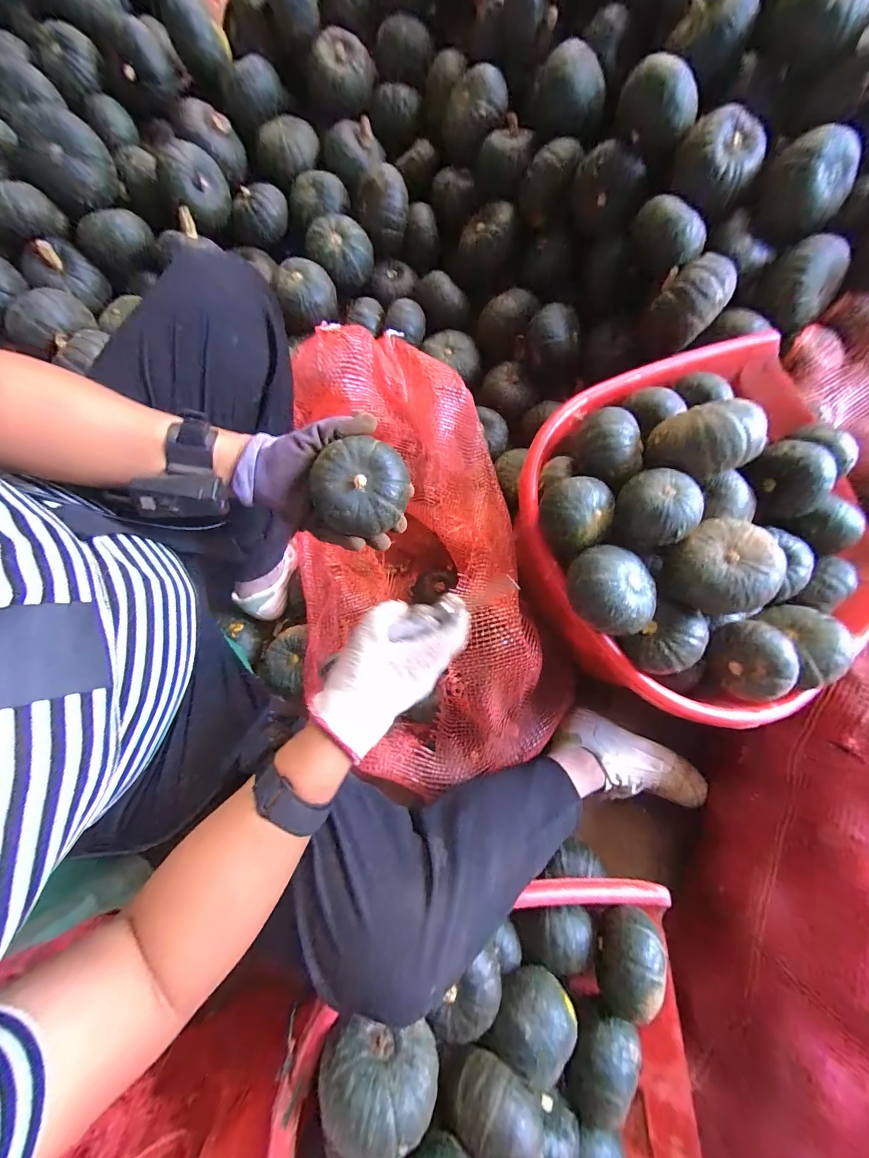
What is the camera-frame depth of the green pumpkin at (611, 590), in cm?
42.8
